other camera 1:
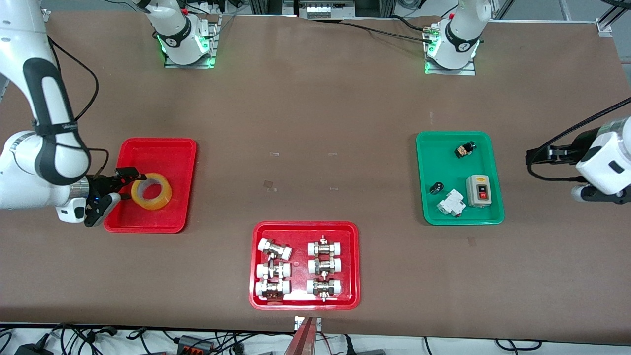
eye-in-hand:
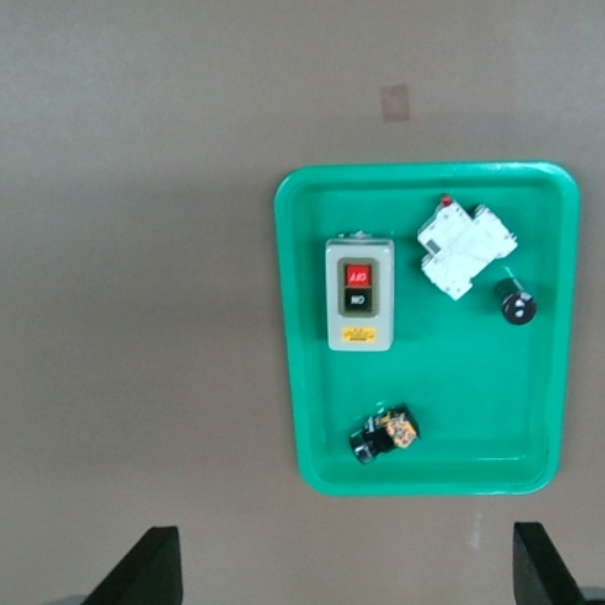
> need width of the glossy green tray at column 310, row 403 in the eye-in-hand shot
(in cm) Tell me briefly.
Best guess: 26 cm.
